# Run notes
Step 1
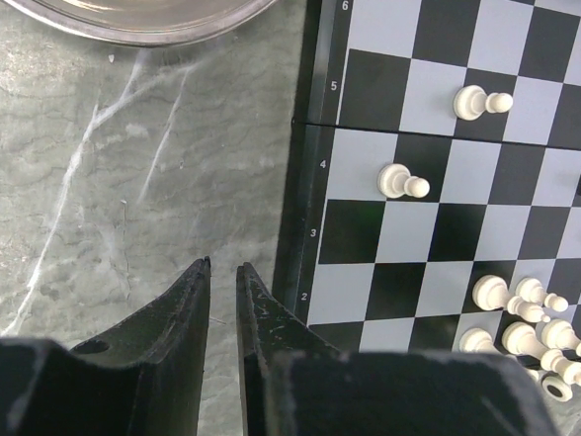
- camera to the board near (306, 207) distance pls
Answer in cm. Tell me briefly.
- Somewhere near 19.5cm.
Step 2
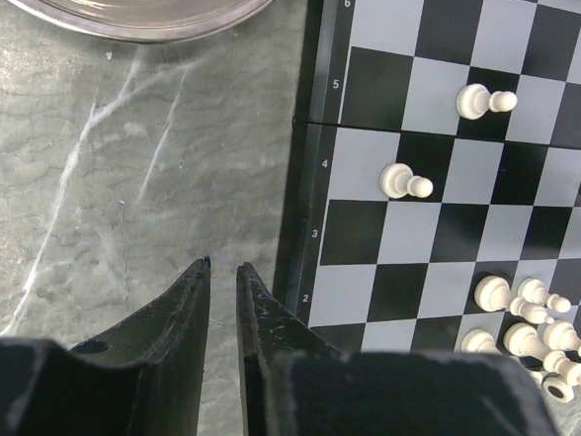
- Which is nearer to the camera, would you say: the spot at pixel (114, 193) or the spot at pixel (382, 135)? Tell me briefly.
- Going with the spot at pixel (114, 193).
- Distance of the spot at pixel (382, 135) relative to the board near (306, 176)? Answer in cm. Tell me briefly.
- It's about 3.9cm.
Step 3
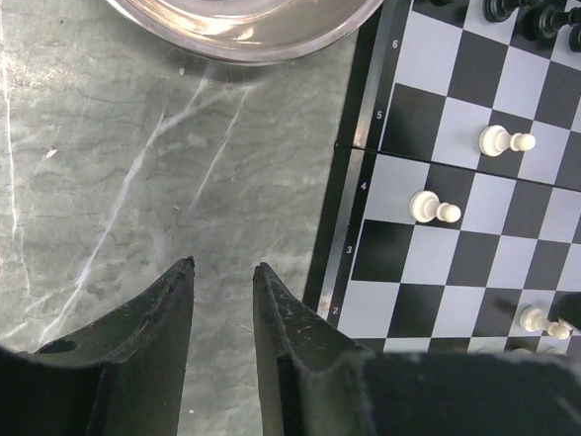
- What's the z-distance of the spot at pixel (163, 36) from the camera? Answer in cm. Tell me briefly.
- 13.1cm from the camera.
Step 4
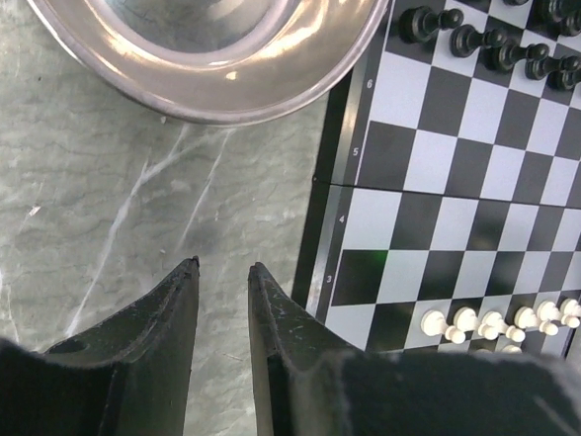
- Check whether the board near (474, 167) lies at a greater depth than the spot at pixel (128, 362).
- yes
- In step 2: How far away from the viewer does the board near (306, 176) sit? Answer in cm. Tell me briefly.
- About 19.0cm from the camera.
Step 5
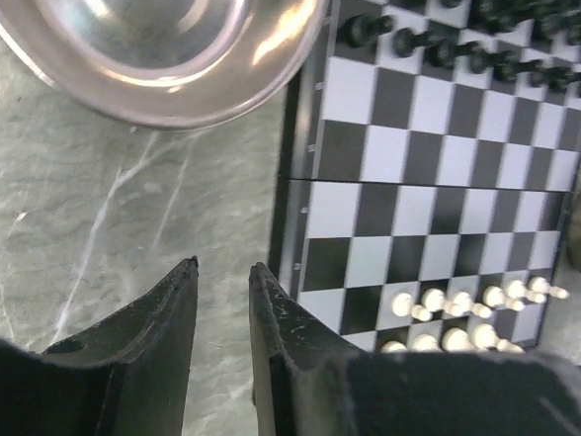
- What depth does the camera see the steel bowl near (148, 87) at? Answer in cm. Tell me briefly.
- The depth is 18.4cm.
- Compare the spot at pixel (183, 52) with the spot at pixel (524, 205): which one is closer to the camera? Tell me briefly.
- It's the spot at pixel (183, 52).
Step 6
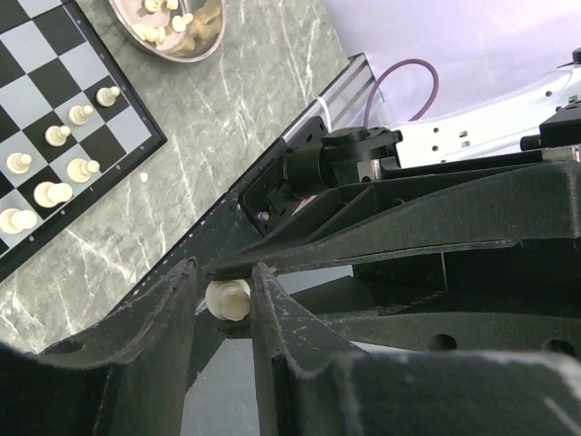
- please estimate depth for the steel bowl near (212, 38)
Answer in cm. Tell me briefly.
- The camera is 43.3cm from the steel bowl near (212, 38).
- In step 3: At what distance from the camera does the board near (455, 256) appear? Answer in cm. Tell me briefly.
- 24.5cm or so.
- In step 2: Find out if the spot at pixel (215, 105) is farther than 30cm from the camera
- no
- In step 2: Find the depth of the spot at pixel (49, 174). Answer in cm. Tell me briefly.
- The depth is 15.8cm.
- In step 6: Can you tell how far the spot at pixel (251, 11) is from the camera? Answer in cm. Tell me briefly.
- The spot at pixel (251, 11) sits about 52.7cm away.
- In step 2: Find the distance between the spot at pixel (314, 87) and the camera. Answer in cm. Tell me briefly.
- It's 18.2cm away.
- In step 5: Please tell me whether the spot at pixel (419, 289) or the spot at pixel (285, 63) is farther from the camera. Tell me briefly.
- The spot at pixel (419, 289) is the farther one.
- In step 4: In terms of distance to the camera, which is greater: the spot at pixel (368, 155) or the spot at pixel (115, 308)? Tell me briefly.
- Farther: the spot at pixel (368, 155)
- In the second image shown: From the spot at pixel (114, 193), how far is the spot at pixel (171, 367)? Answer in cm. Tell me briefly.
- I'd say 11.8cm.
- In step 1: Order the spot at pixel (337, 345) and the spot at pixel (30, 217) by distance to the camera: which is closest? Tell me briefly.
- Pretty sure it's the spot at pixel (30, 217).
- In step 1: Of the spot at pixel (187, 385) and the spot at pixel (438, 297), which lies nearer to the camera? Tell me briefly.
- The closer one is the spot at pixel (187, 385).
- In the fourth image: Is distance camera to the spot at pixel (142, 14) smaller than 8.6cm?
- no
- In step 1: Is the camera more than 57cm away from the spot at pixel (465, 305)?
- no
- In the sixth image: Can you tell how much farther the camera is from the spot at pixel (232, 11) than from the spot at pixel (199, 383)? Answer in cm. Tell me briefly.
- 7.1cm, approximately.
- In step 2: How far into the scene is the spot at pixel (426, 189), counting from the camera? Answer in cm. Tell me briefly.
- 19.2cm, roughly.
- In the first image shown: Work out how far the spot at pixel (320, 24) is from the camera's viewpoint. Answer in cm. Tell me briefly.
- The spot at pixel (320, 24) sits about 17.6cm away.
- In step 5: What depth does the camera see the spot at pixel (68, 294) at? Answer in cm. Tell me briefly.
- Somewhere near 19.0cm.
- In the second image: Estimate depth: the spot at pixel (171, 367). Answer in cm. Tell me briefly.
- About 7.0cm from the camera.
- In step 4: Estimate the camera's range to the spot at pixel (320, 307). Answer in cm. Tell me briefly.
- Somewhere near 22.4cm.
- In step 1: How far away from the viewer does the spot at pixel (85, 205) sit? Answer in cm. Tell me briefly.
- About 16.9cm from the camera.
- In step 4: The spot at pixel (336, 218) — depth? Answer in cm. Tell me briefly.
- It's 21.4cm away.
